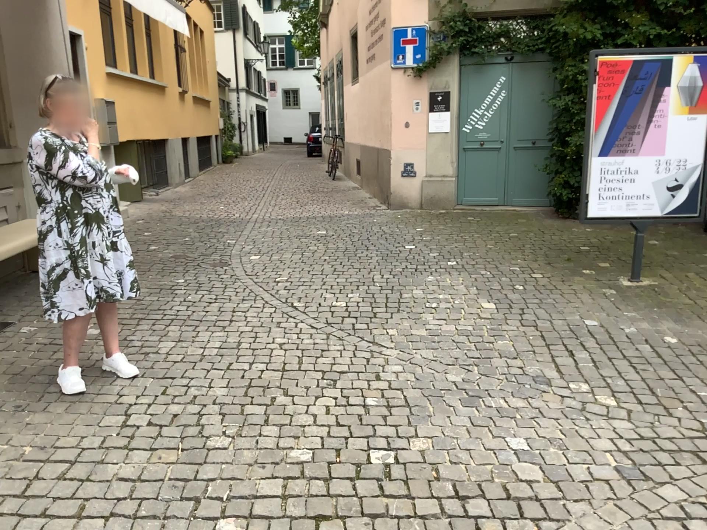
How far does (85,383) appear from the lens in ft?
10.4

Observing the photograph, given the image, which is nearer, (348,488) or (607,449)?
(348,488)

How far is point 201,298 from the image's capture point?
15.6ft

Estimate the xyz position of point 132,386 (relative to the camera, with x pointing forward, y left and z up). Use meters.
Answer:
(3.17, 1.16, -0.66)

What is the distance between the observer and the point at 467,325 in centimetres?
422

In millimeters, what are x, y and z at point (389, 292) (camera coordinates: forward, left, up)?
(4996, -357, -233)

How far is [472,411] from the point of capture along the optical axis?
2996 millimetres

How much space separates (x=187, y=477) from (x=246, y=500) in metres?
0.29

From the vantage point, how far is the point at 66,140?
2.82m

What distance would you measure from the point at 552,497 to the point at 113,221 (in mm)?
2440

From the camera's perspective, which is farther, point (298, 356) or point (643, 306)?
point (643, 306)

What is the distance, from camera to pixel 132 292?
3180mm

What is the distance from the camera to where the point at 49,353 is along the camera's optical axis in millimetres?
3586

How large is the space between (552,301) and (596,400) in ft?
5.46

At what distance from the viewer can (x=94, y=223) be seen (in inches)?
116

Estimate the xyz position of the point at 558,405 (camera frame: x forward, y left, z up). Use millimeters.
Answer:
(3070, -1102, -737)

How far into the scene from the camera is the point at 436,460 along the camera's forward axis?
2545 mm

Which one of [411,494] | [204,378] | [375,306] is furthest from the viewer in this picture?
[375,306]

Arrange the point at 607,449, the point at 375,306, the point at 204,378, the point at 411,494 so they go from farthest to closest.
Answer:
the point at 375,306, the point at 204,378, the point at 607,449, the point at 411,494

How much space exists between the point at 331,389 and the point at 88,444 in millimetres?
1233

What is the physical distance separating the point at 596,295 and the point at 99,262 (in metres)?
3.83

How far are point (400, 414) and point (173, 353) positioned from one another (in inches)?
60.0
